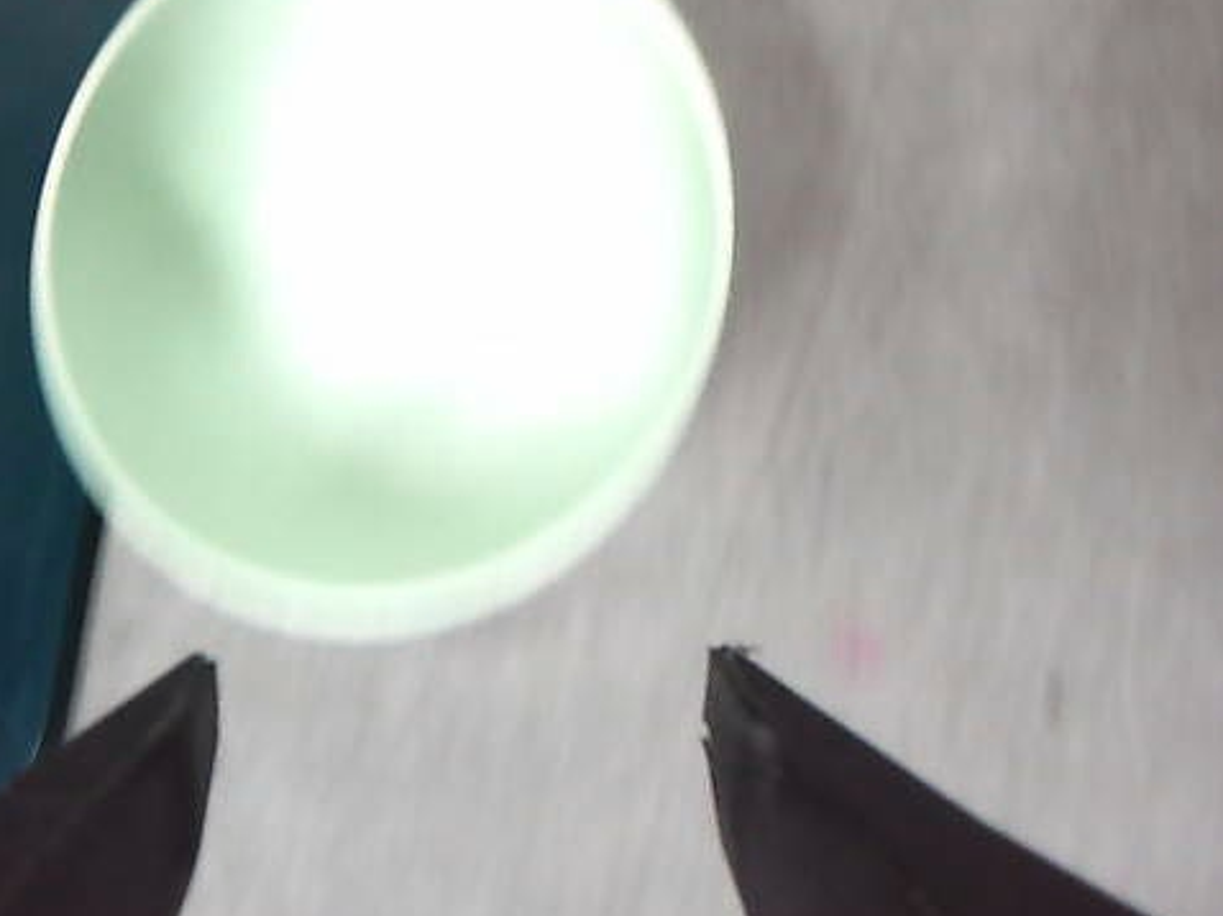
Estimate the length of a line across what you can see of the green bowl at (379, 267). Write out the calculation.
True size ~ 13.9 cm
Edge pixels: (34, 254), (730, 254)
Size in the image = 730 - 34 = 696 px
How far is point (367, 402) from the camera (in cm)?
27.1
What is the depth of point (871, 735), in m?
0.236
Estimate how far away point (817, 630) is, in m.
0.240
